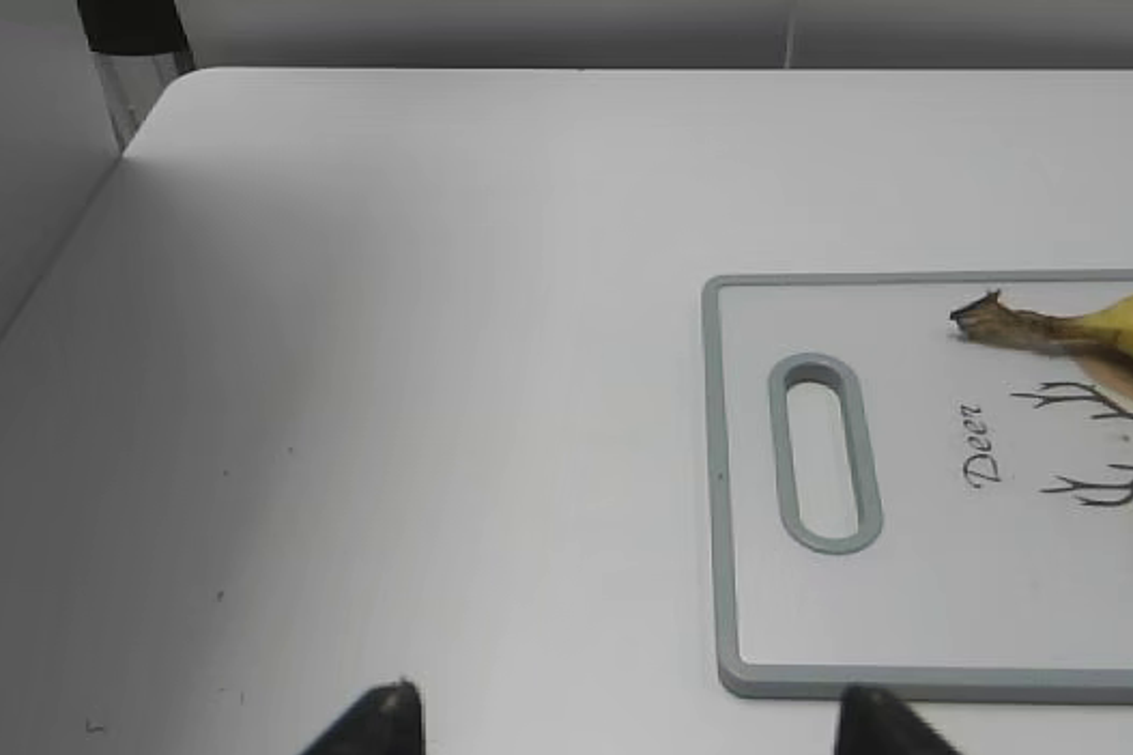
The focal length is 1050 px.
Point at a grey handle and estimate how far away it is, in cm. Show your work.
Position in the image: (824, 371)
Opposite edges: (778, 462), (869, 446)
Span in the image = √((869 - 778)² + (462 - 446)²) = 92 px
True span ≈ 3.9 cm
Depth = focal length · true span / span in the image = 1050 · 3.9 / 92 = 44.5 cm
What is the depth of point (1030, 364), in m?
0.47
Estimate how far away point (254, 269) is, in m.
0.54
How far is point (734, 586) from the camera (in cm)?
40.2
